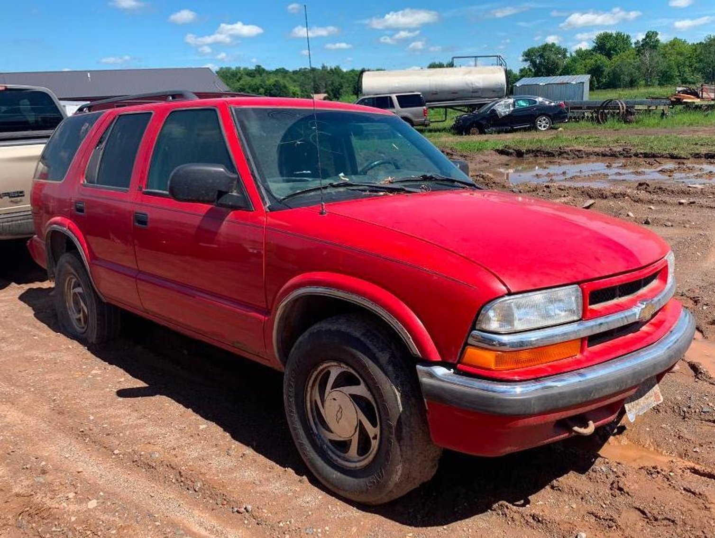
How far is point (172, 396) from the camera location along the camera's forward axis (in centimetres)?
434

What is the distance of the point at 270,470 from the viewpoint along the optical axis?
3383 millimetres

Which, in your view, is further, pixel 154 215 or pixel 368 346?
pixel 154 215

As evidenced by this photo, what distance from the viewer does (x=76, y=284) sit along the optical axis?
5340mm

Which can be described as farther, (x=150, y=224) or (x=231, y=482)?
(x=150, y=224)

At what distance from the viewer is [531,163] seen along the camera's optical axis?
733 inches

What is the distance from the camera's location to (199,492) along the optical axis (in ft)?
10.5

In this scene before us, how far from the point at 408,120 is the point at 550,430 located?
2676 centimetres

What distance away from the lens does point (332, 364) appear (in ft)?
9.82

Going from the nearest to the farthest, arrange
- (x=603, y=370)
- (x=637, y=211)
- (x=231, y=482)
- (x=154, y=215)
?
(x=603, y=370) < (x=231, y=482) < (x=154, y=215) < (x=637, y=211)

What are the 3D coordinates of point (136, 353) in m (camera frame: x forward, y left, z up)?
(5.19, 1.79, -0.68)

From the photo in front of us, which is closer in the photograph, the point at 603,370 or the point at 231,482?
the point at 603,370

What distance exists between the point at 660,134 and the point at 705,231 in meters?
16.8

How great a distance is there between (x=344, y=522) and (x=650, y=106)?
1332 inches

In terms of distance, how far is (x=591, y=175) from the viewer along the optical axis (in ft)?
49.7

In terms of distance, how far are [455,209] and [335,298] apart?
798mm

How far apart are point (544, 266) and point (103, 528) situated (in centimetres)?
229

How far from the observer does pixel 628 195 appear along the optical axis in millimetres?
11250

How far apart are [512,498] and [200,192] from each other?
2.19m

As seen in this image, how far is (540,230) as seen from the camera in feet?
9.64

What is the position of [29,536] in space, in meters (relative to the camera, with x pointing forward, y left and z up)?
(2.87, 1.47, -1.20)

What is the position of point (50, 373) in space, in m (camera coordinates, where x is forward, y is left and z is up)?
(4.78, 2.29, -0.78)

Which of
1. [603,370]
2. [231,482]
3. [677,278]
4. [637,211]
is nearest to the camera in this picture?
[603,370]
